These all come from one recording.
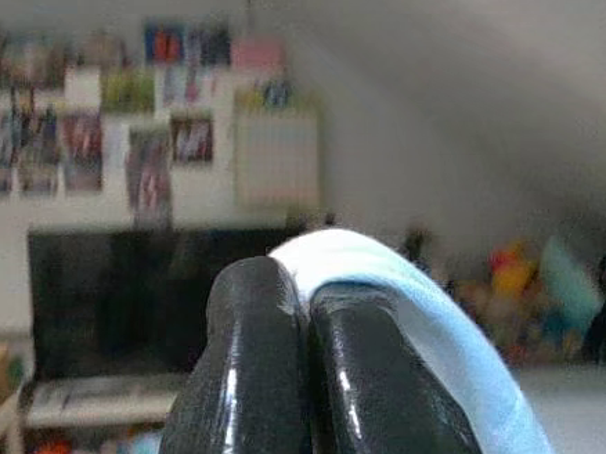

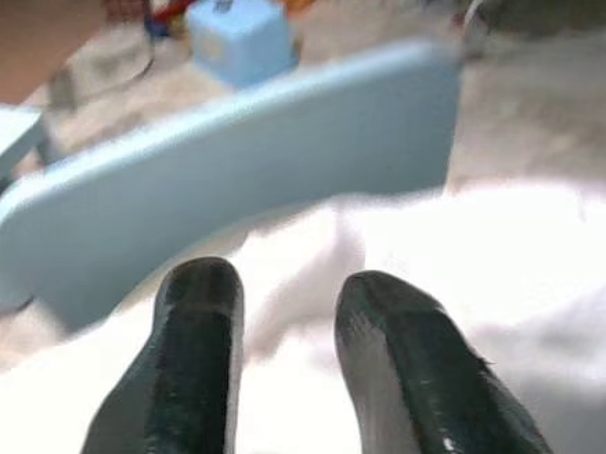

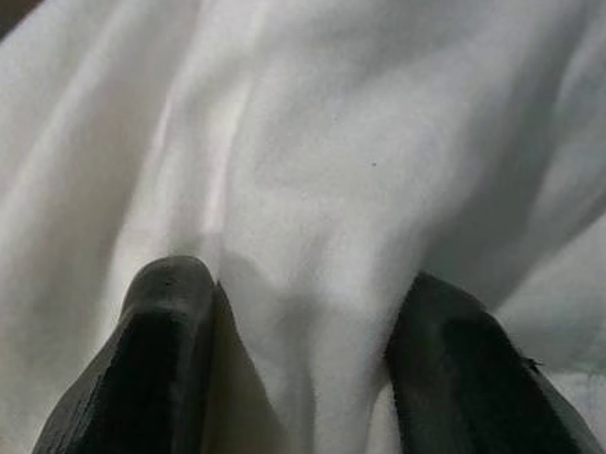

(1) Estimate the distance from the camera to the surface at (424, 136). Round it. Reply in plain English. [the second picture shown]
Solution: Maybe 47 centimeters.
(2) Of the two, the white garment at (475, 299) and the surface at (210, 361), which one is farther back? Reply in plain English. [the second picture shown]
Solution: The white garment at (475, 299) is deeper.
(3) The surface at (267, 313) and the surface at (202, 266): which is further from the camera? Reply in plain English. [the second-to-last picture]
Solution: It's the surface at (267, 313).
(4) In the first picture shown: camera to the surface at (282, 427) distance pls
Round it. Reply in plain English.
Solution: The camera is 6 centimeters from the surface at (282, 427).
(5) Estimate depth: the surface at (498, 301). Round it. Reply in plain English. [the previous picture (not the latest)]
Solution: Around 26 centimeters.
